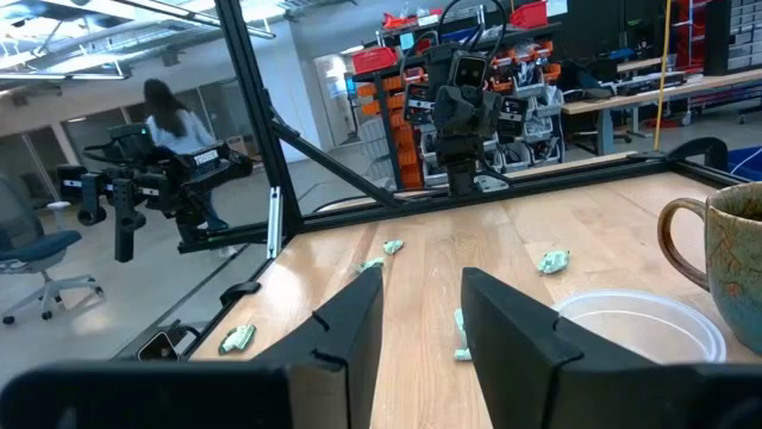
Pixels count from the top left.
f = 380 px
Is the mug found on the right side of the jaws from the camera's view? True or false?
true
